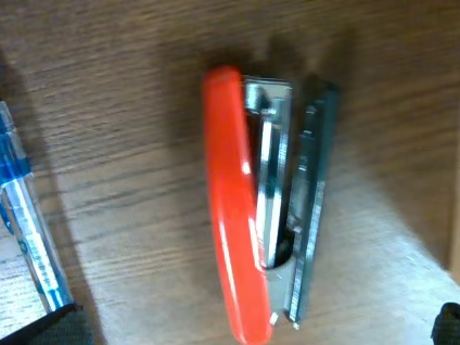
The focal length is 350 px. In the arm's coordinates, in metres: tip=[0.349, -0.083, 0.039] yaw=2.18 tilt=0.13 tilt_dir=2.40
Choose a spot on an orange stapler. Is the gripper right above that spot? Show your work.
Orange stapler: at (267, 179)
Where the gripper would land: (253, 256)
Gap right in the picture ≈ 0.005 m
Gap up in the picture ≈ 0.027 m
Picture right, in the arm's axes = (cos(yaw), sin(yaw)) = (cos(2.18), sin(2.18)) = (-0.572, 0.820)
Picture up, in the arm's axes = (-sin(yaw), cos(yaw)) = (-0.820, -0.572)
Move = gap right * picture right + gap up * picture up = 0.005 * (-0.572, 0.820) + 0.027 * (-0.820, -0.572) = (-0.025, -0.011) m
Target = tip + move = (0.349, -0.083) + (-0.025, -0.011) = (0.324, -0.094) m
Distance to move = sqrt((-0.025)^2 + (-0.011)^2) = 0.027 m
Lined up (within 0.02 m)? 0.027 >= 0.02, so no
